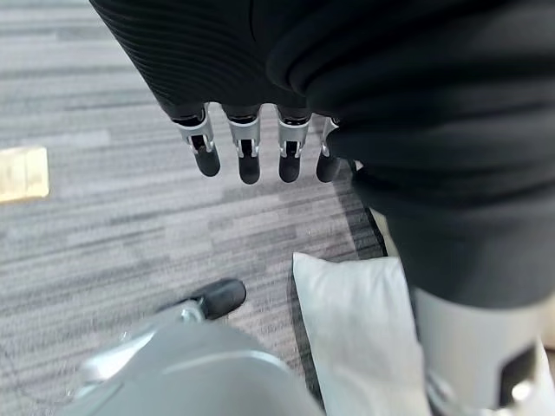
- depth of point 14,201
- about 575mm
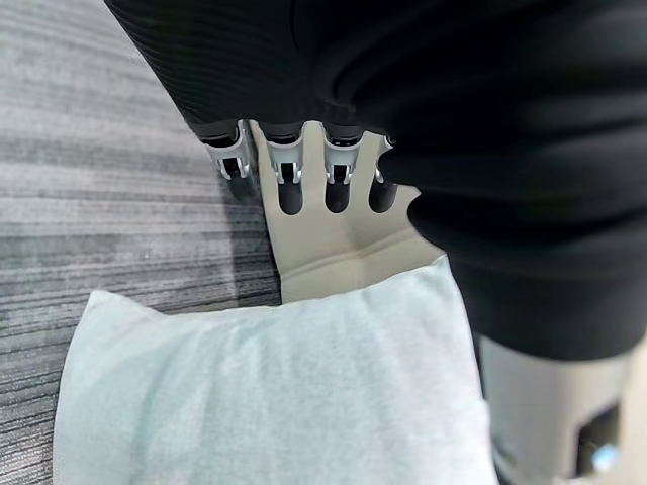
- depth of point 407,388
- about 148mm
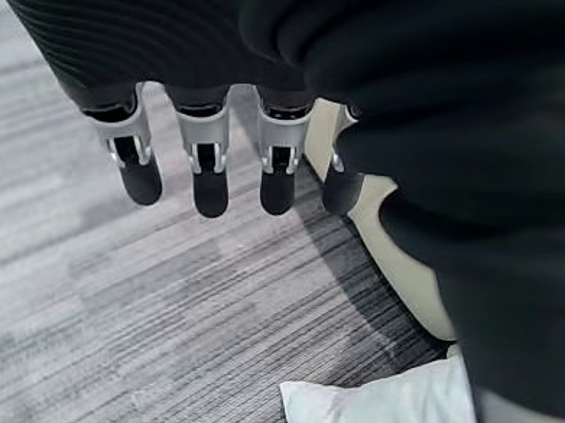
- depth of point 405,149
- about 65mm
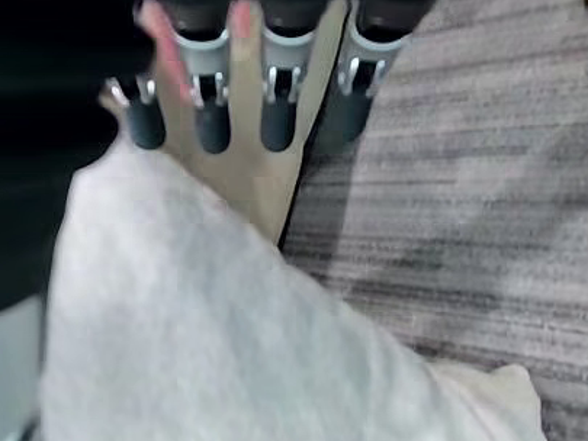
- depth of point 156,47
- about 63mm
